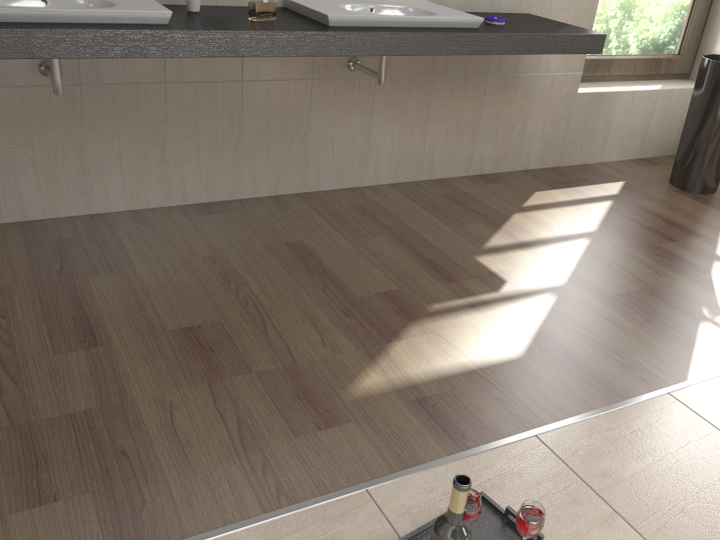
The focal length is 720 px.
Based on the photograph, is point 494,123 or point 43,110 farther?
point 494,123

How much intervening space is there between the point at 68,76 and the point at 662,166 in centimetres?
315

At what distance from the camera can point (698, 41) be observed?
165 inches

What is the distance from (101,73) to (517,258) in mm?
1692

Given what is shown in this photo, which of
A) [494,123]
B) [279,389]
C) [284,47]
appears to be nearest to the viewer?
[279,389]

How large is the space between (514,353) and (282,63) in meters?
1.51

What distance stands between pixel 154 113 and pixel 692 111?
260 centimetres

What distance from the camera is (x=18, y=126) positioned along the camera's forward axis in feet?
8.30

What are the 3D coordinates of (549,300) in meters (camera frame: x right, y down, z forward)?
(0.67, 0.11, 2.52)

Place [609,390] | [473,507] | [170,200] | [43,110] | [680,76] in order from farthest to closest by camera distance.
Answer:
[680,76]
[170,200]
[43,110]
[609,390]
[473,507]

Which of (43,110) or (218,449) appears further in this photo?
(43,110)

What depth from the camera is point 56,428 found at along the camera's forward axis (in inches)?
67.1

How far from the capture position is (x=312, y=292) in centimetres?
241

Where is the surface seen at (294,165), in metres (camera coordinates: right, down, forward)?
(-0.28, -0.45, 3.12)

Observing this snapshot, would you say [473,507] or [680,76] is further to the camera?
[680,76]

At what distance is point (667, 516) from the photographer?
5.36 ft

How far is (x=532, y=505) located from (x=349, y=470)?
1.46 ft

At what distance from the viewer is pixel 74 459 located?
1620 millimetres

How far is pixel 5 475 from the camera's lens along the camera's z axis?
1.56m

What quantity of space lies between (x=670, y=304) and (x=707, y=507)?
3.42 feet

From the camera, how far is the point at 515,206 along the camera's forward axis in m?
3.30

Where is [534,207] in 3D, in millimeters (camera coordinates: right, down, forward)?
(805, -289, 3309)

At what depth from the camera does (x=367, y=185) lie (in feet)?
11.0
